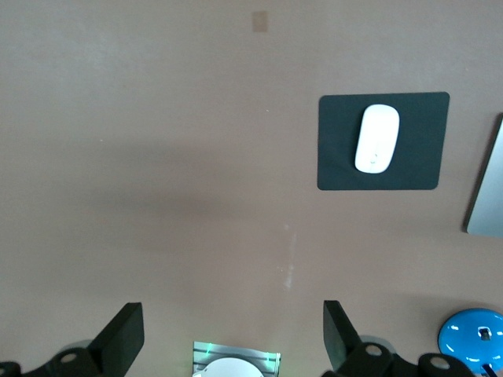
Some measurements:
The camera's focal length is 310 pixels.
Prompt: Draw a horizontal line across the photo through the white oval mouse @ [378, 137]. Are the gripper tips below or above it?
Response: below

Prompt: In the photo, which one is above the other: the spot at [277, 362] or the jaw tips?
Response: the jaw tips

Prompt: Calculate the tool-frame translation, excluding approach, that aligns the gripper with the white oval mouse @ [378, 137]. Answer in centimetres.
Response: 21.2 centimetres right, 12.1 centimetres up

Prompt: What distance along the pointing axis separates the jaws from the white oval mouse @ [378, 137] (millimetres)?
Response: ~342 millimetres

